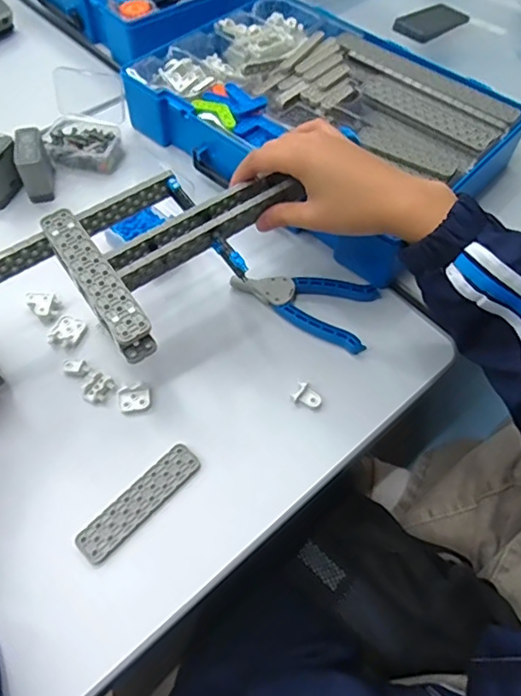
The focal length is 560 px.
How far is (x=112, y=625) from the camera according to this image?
364 mm

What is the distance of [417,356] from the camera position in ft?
1.583

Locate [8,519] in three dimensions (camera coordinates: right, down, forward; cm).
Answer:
(-17.8, 12.1, 40.1)

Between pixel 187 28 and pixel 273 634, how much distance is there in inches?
25.82

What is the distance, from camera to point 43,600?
373 millimetres

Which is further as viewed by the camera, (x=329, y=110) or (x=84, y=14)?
(x=84, y=14)

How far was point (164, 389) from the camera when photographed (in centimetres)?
46.0

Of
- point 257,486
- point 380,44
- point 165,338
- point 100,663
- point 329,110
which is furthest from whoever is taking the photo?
point 380,44

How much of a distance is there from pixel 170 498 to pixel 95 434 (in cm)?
8.0

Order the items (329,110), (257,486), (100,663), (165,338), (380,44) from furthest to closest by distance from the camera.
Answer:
(380,44), (329,110), (165,338), (257,486), (100,663)

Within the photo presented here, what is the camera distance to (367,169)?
15.45 inches

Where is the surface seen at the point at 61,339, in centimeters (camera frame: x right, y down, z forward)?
(-16.9, -0.8, 47.7)

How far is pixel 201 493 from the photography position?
0.412 meters

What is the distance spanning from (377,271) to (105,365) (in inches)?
10.31

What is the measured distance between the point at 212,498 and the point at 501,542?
295 millimetres

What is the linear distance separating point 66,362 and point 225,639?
26.9 cm

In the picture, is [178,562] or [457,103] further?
[457,103]

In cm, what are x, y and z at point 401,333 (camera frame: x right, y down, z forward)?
(12.6, -1.3, 49.5)

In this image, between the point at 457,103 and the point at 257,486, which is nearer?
the point at 257,486

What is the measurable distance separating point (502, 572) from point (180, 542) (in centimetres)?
30.9

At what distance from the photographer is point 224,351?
483mm

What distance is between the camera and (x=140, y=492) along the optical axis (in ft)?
1.346

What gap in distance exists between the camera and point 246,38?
0.637 meters
